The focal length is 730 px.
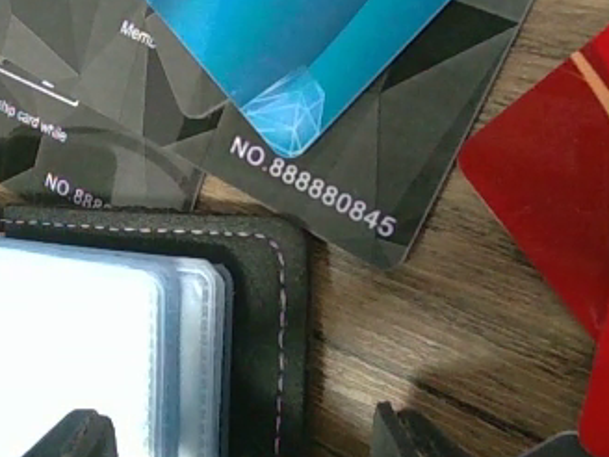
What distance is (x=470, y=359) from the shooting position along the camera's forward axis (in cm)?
9.6

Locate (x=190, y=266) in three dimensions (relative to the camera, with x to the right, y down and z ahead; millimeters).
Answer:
(-16, 5, 102)

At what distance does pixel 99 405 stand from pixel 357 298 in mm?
41

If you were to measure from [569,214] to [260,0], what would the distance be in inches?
1.97

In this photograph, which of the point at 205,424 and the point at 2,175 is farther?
the point at 2,175

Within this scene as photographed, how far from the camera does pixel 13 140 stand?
0.127 metres

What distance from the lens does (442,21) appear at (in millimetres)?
93

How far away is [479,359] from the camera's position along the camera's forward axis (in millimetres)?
95

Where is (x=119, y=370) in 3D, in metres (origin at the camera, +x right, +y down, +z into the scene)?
(-0.027, 0.020, 0.103)

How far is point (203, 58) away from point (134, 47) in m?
0.014

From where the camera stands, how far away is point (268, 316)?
105 mm

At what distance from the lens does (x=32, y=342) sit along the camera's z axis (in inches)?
4.29

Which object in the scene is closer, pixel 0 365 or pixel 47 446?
pixel 47 446

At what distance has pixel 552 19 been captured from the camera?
88mm

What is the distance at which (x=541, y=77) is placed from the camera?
9.0cm

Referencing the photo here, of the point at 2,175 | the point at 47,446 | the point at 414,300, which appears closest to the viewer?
the point at 47,446

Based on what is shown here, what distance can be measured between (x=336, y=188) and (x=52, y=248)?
0.046 metres

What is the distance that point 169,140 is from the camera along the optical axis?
111 millimetres

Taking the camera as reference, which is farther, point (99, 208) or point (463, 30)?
point (99, 208)

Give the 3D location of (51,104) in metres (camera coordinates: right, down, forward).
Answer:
(-0.044, -0.022, 0.122)

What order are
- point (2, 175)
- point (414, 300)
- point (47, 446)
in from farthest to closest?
point (2, 175) → point (414, 300) → point (47, 446)

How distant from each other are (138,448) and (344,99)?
5.1cm
